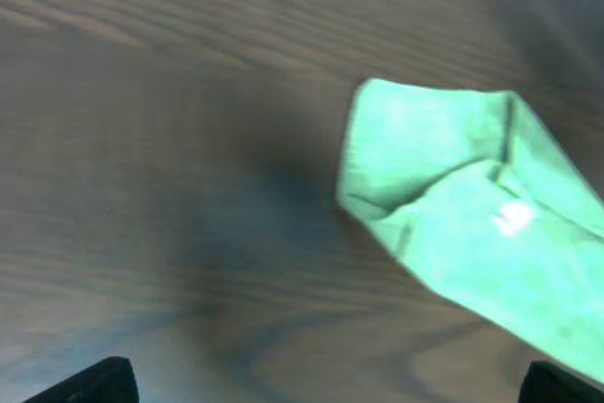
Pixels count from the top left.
With respect to the fingers, the green cloth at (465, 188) is located on the right.
Along the camera's viewing axis, the green cloth is 340 mm out.
